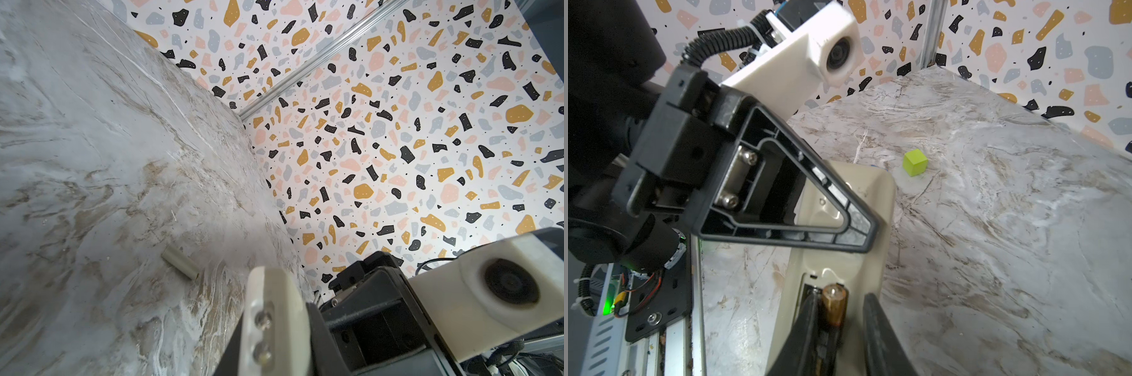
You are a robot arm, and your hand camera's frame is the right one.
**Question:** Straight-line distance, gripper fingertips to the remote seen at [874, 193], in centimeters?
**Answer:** 5.0

